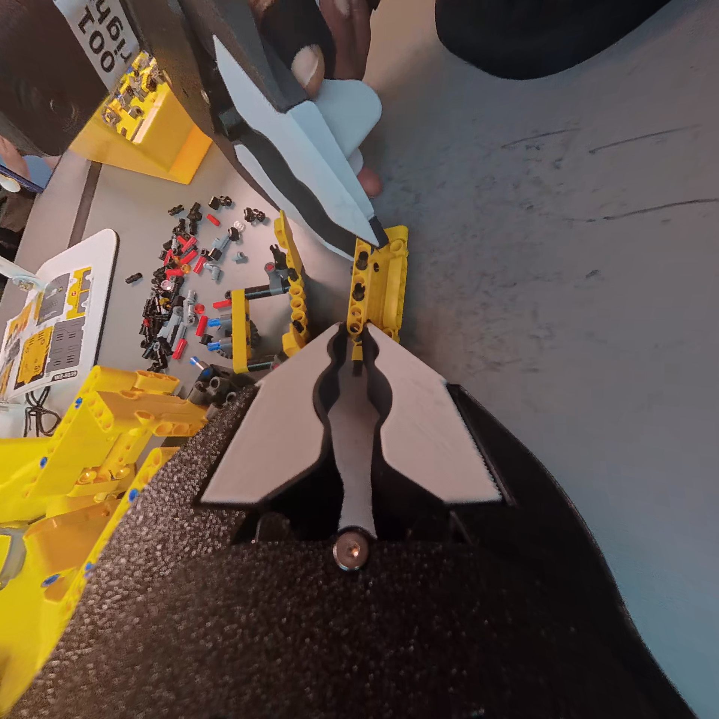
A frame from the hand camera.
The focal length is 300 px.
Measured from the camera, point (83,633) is 4.5 cm away.
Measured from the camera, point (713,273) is 11.5 cm away.
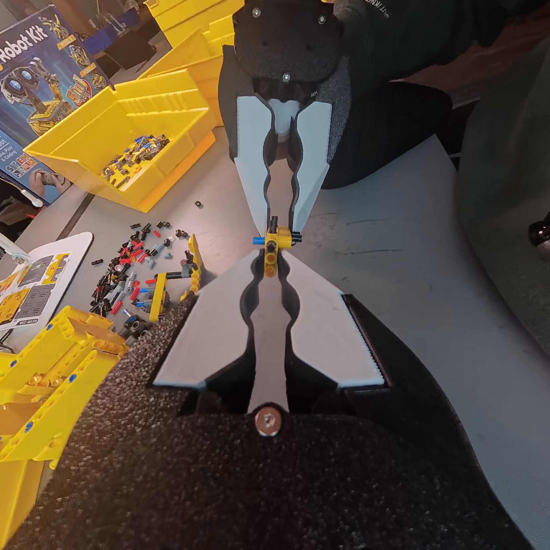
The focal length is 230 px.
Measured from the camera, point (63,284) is 33.2 cm away.
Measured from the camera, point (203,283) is 25.1 cm away.
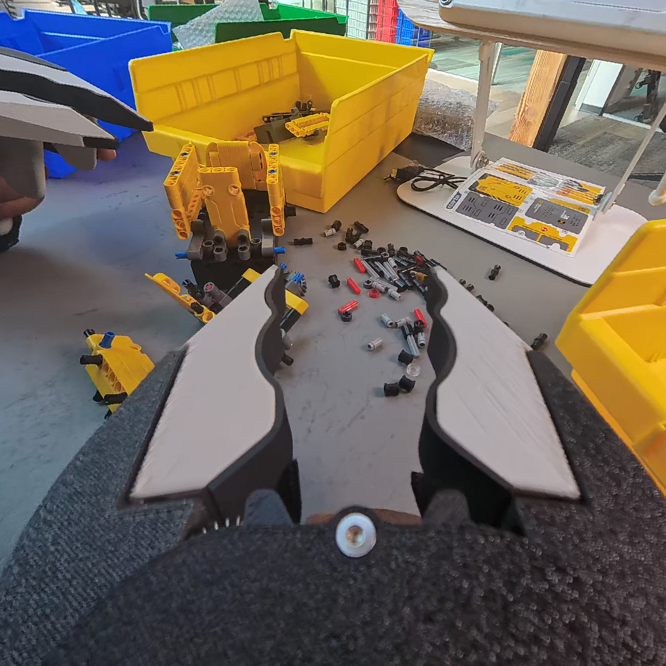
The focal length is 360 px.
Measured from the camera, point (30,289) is 26.9 cm away.
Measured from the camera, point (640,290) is 17.2 cm away.
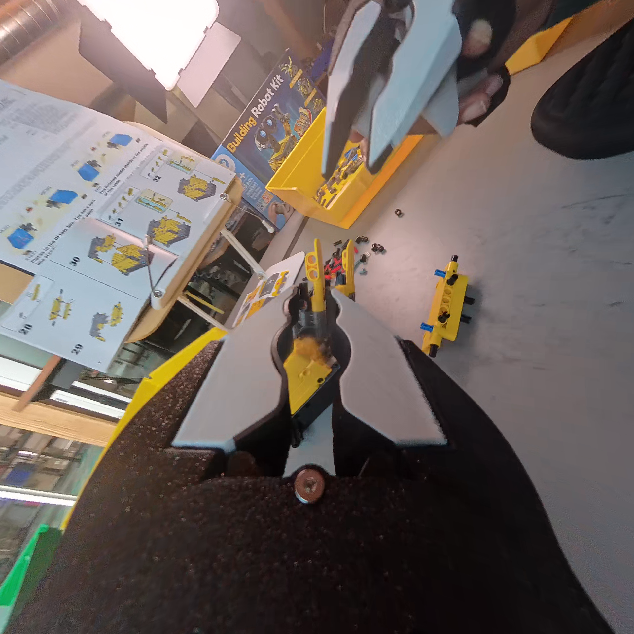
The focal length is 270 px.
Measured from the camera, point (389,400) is 7.4 cm away.
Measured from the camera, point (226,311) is 297.1 cm away.
